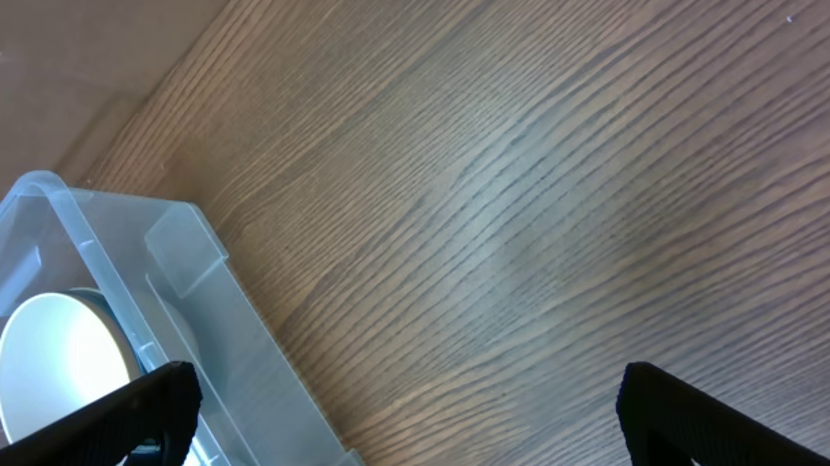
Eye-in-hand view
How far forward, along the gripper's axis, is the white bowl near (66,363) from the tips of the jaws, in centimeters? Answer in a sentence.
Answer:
Moving straight along its axis, the tool tip reaches the level of the white bowl near (66,363) after 22.7 centimeters.
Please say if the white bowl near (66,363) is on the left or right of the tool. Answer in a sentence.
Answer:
With the gripper as reference, the white bowl near (66,363) sits to the left.
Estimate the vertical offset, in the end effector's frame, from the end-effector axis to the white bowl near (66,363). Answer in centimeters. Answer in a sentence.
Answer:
The gripper's vertical error to the white bowl near (66,363), expressed in its own frame, is 19.9 centimeters down.
